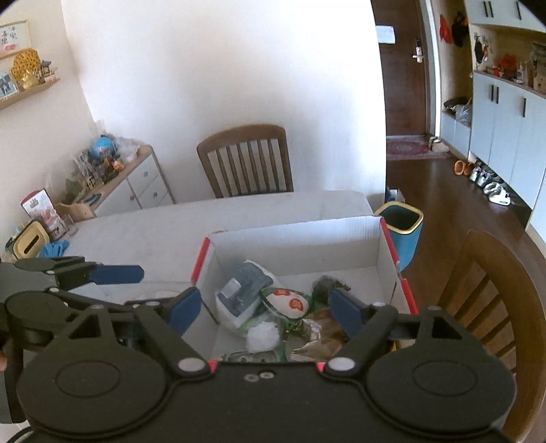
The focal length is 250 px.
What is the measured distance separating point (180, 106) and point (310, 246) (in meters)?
1.156

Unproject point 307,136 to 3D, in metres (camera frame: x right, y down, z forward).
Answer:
(0.205, -0.495, 1.232)

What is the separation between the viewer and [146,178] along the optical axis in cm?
127.7

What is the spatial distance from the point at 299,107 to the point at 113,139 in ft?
3.662

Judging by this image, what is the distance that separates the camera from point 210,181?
1.313 metres

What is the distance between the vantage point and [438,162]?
2.095 m

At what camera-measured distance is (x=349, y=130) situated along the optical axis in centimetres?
118.5

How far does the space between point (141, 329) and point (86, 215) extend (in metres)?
1.082

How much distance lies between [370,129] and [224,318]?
1.202 meters

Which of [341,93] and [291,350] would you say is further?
[341,93]

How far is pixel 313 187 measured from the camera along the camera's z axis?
1424 mm

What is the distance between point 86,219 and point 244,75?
0.977 meters

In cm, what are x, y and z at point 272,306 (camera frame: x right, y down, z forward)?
(0.6, 10.2, 34.0)

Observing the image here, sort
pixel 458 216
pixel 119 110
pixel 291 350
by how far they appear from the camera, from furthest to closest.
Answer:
pixel 458 216, pixel 119 110, pixel 291 350

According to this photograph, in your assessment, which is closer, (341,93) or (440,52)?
(341,93)

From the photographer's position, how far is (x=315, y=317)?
33.0 centimetres

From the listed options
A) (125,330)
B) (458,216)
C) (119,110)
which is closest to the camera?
(125,330)

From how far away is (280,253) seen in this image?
1.374 feet

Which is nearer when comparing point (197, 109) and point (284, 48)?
point (284, 48)

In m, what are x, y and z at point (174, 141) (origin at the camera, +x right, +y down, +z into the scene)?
(-0.526, -0.511, 1.305)

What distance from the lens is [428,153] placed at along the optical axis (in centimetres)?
220.6

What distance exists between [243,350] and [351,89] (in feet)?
3.928

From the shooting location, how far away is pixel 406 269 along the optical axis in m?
1.284
